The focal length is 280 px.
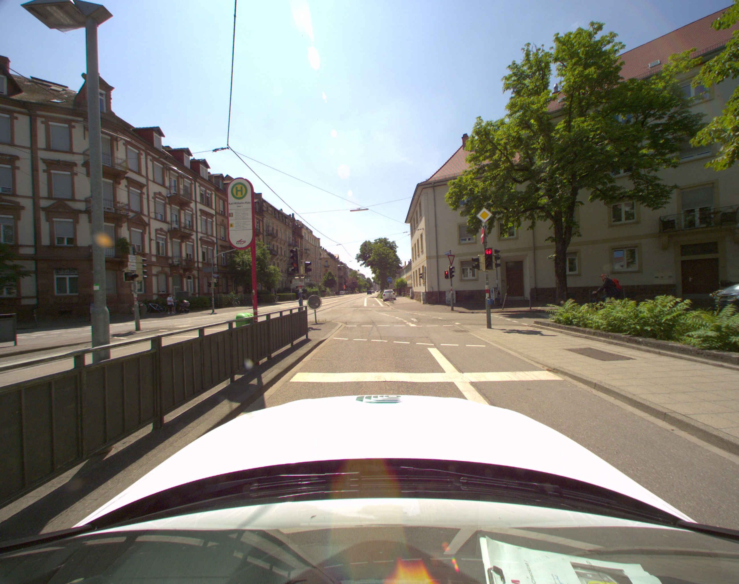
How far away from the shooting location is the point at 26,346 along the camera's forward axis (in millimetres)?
8804

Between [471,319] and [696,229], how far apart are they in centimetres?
1366

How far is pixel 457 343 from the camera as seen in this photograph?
7.87 meters

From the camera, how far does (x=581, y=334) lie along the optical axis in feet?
25.5

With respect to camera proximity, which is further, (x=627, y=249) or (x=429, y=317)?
(x=627, y=249)

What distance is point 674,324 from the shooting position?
6.04 metres

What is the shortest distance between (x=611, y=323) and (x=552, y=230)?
1514 cm

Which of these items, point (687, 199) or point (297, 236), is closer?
point (687, 199)

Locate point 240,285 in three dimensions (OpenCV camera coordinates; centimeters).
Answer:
(-2094, -71, 4313)

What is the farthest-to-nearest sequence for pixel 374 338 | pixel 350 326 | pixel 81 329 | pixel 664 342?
pixel 81 329, pixel 350 326, pixel 374 338, pixel 664 342

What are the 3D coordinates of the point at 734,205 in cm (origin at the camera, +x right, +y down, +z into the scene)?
(1891, -439, 1452)

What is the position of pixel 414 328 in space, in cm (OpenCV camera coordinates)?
(161, 151, 1110)

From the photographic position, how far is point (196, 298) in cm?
2770

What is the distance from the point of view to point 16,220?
2010 centimetres

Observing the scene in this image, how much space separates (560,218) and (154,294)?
34.3 metres

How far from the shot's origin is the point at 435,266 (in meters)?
23.8

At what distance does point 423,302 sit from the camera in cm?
2466

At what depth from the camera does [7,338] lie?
28.7 feet

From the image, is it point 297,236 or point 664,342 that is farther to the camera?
point 297,236

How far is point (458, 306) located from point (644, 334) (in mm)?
14619

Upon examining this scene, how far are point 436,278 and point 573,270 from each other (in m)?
9.80

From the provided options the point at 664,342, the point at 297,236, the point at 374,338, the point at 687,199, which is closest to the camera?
the point at 664,342

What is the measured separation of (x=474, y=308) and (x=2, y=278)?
30.2 meters
